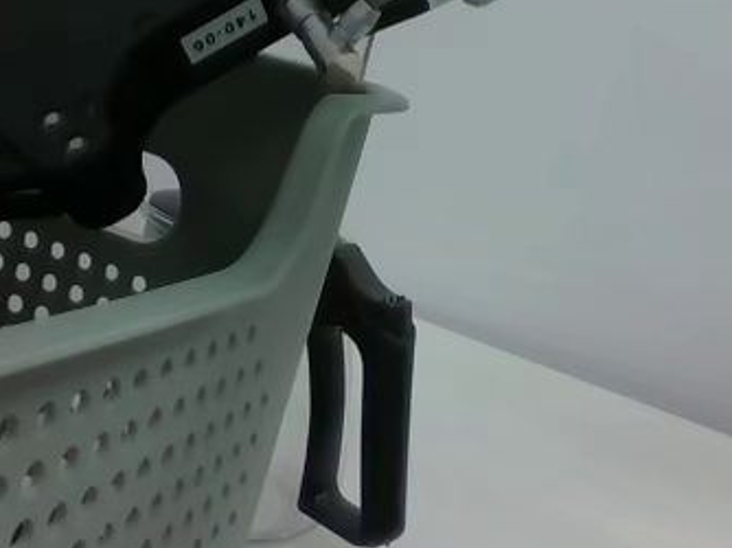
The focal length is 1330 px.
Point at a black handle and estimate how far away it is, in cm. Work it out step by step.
Pixel: (358, 307)
Endpoints: (350, 541), (365, 261)
Size in pixels = sqrt((365 - 350)**2 + (541 - 261)**2) = 280 px
True size ~ 10.4 cm
Distance = focal length * true size / size in pixels = 1330 * 10.4 / 280 = 49.4 cm
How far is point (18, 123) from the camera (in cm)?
30.6
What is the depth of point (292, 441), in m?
0.61
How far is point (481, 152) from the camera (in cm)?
91.9
